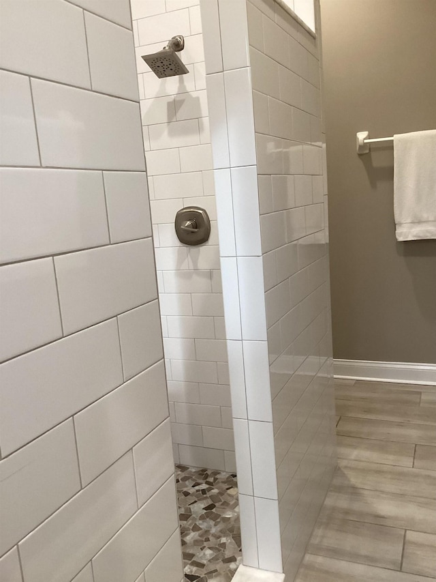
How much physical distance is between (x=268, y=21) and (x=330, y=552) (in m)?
1.68

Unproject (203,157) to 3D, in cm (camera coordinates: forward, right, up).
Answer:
(201, -6, 54)

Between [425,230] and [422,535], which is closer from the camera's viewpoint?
[422,535]

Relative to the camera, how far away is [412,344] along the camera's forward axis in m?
2.97

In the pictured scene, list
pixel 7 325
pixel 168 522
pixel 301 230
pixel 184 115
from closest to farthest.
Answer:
pixel 7 325
pixel 168 522
pixel 301 230
pixel 184 115

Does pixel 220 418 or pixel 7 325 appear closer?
pixel 7 325

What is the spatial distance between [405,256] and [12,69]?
8.84ft

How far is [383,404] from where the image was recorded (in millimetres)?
2766

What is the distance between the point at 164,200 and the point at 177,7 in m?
0.73

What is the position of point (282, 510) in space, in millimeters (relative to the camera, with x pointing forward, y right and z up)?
(1479, 192, -653)

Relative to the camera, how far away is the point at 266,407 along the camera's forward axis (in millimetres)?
1388

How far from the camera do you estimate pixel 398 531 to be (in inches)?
69.5

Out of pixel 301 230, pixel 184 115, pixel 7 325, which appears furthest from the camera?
pixel 184 115

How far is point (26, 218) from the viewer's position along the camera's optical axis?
1.82ft

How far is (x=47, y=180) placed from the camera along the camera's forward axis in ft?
1.91

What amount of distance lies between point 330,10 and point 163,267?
181cm

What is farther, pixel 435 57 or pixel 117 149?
pixel 435 57

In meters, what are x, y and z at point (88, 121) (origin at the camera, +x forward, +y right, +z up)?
(0.65, -0.17, 0.22)

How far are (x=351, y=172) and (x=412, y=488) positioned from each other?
1747mm

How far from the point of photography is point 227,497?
2061 millimetres

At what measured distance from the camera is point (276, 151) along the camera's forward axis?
1.41 metres

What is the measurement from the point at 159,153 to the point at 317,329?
3.18 ft

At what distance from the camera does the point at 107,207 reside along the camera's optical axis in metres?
0.69
